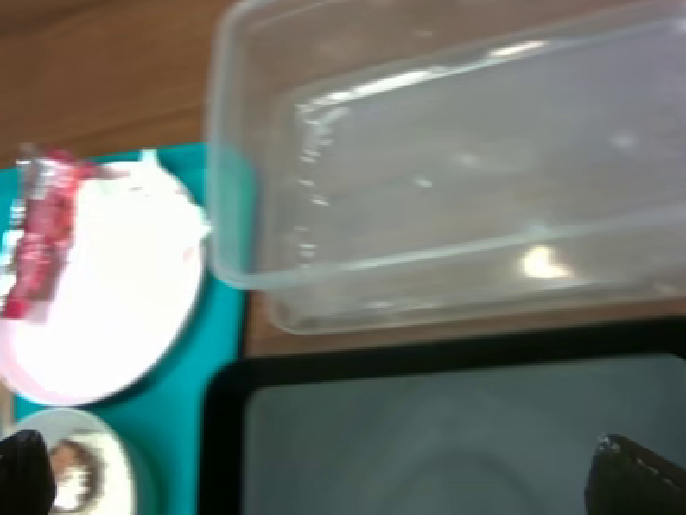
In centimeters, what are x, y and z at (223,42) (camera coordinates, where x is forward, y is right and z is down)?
(32.4, -7.0, -12.6)

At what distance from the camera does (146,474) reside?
0.340 metres

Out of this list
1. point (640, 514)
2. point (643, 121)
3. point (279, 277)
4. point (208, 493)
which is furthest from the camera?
point (643, 121)

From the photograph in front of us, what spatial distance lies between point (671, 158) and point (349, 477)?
0.254 metres

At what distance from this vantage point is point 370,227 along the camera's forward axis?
361 millimetres

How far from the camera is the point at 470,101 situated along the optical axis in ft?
1.225

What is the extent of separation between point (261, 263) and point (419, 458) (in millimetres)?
157

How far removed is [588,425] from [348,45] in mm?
266

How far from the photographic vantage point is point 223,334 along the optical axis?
37.3cm

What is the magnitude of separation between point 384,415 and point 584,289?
5.15 inches

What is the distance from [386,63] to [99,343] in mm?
283

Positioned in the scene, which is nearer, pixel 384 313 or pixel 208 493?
pixel 208 493

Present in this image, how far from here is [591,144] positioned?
33.9 centimetres

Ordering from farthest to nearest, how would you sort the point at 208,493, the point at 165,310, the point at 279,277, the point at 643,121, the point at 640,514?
the point at 165,310 → the point at 643,121 → the point at 208,493 → the point at 279,277 → the point at 640,514

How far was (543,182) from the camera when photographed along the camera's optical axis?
1.115ft

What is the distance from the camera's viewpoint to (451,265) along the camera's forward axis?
242 mm

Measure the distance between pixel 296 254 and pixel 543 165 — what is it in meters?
0.163

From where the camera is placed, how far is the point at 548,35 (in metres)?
0.369

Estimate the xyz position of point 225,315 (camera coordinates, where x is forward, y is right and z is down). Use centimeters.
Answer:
(37.6, -8.0, 3.9)

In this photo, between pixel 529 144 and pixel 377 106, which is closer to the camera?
pixel 529 144

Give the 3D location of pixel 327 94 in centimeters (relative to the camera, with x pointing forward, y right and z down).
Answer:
(40.4, -1.2, -11.8)

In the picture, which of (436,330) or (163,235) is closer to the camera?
(436,330)

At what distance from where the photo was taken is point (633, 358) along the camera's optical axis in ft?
0.966
